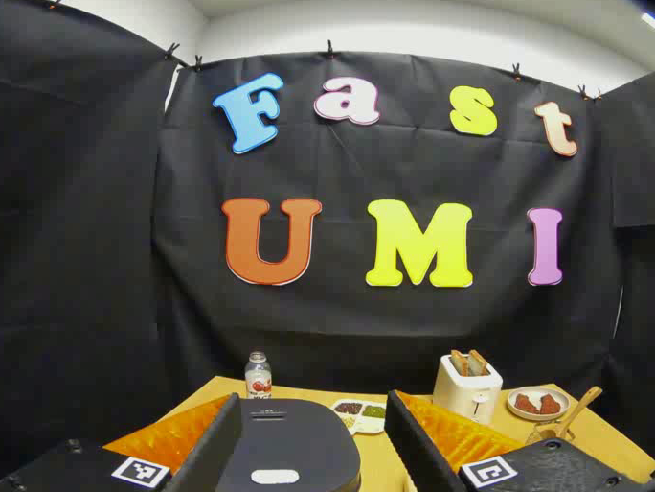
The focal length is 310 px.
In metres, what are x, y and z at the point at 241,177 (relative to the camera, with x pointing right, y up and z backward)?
(-0.285, 0.261, -0.973)

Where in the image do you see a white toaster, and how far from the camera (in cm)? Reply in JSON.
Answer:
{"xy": [468, 387], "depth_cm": 51.5}

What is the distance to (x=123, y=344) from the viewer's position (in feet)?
2.540

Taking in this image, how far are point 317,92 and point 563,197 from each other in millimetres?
985

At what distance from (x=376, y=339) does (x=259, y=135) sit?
0.862 metres

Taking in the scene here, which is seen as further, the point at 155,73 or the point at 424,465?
the point at 155,73

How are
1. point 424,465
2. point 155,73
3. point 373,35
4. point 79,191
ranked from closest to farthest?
point 424,465 → point 79,191 → point 155,73 → point 373,35

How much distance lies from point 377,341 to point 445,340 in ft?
0.711

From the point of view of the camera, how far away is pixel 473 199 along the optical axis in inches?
35.78

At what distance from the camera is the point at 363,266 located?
3.020 feet

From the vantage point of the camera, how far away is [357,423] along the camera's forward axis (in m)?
0.615

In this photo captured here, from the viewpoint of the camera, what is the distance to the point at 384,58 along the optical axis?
99.6 centimetres

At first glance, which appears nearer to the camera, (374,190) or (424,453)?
(424,453)

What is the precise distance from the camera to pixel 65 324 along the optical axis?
0.599 m

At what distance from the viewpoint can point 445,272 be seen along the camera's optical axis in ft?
2.920

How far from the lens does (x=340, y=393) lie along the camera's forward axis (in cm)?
81.5

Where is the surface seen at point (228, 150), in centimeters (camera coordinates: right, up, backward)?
(-34.6, 38.8, -99.1)

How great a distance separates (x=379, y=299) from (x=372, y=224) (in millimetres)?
262

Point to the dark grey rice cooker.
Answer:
[285, 480]
